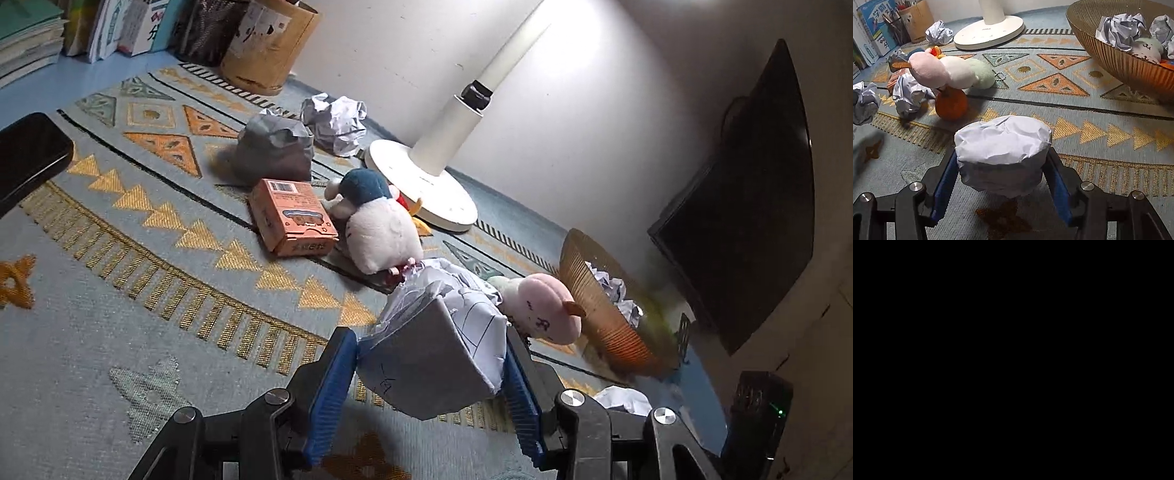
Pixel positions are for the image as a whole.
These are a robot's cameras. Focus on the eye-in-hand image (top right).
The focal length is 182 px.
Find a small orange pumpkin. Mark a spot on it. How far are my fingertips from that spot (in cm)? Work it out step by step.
Where the fingertips would meet: pixel (1000, 154), depth ≈ 12.9 cm
Small orange pumpkin: pixel (950, 104), depth ≈ 19.3 cm
Forward = object depth - fingertip depth = 19.3 - 12.9 = 6.4 cm
Right of the fingertips ≈ -5.4 cm
Down from the fingertips ≈ -3.8 cm
Distance = √(forward² + right² + down²) = √(6.4² + (-5.4)² + (-3.8)²) = 9.2 cm
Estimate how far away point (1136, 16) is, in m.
0.188
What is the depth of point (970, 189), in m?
0.144
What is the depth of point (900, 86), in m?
0.217
